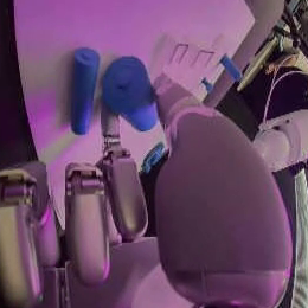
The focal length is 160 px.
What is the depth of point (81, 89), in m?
0.082
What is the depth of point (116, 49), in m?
0.098
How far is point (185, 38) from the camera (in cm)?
14.3
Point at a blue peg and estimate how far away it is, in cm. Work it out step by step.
Location: (84, 88)
Endpoints: (77, 134), (87, 48)
Apparent size = sqrt((87 - 77)^2 + (134 - 48)^2) = 87 px
Physical size ≈ 4.8 cm
Distance = focal length * physical size / apparent size = 160 * 4.8 / 87 = 8.8 cm
